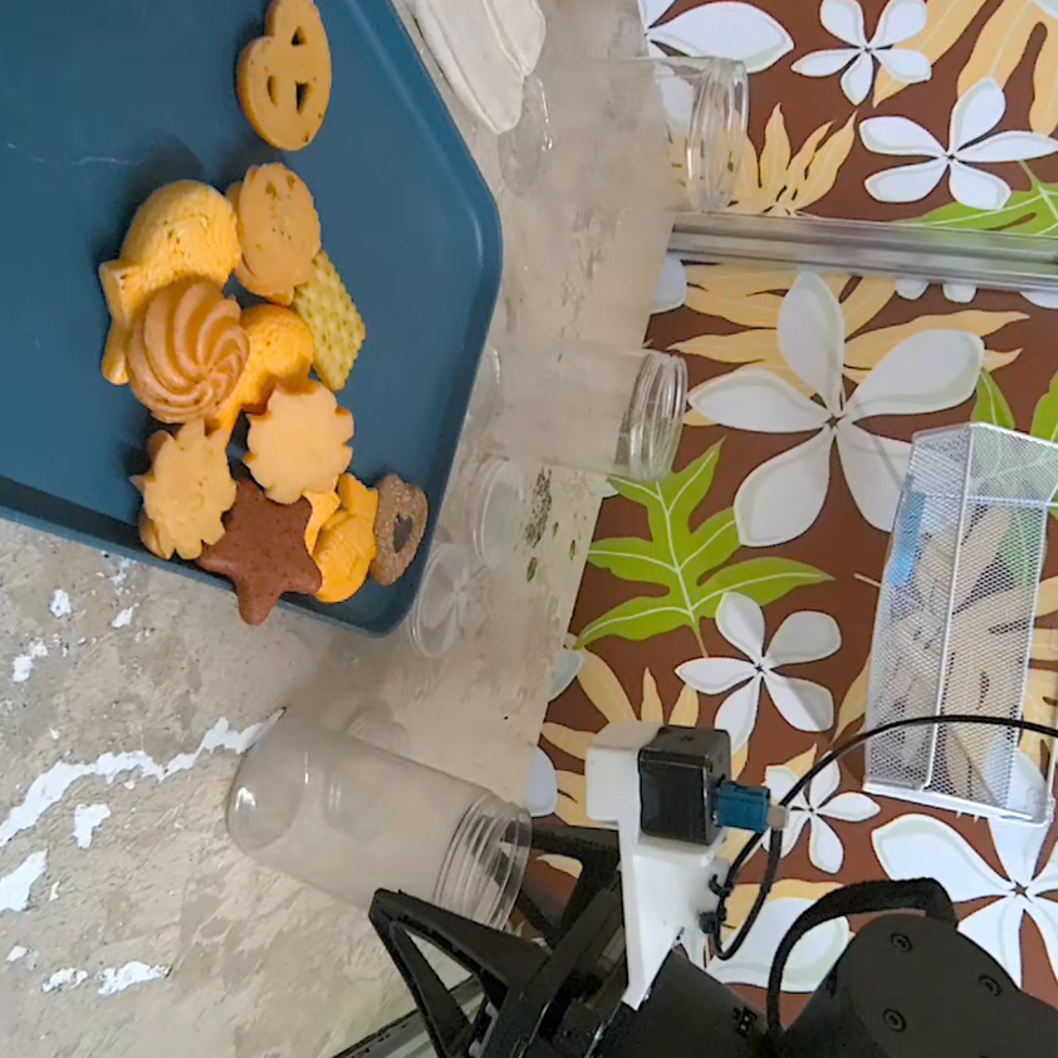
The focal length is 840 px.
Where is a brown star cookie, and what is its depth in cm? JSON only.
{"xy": [264, 559], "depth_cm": 31.5}
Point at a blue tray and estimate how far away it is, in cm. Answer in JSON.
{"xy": [54, 30], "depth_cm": 21.9}
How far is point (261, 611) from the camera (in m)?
0.32
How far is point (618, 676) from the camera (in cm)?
84.1
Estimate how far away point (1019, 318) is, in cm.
76.8
